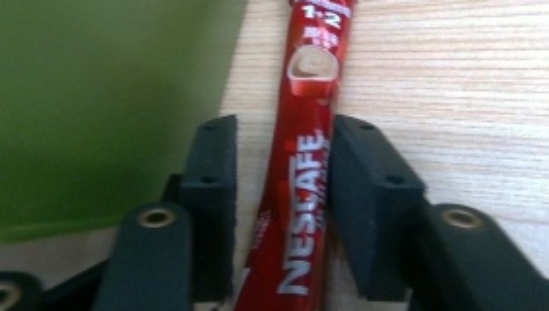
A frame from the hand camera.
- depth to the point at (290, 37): 12 cm.
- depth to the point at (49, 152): 6 cm.
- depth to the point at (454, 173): 12 cm.
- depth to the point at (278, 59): 15 cm.
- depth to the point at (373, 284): 8 cm.
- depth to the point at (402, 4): 15 cm.
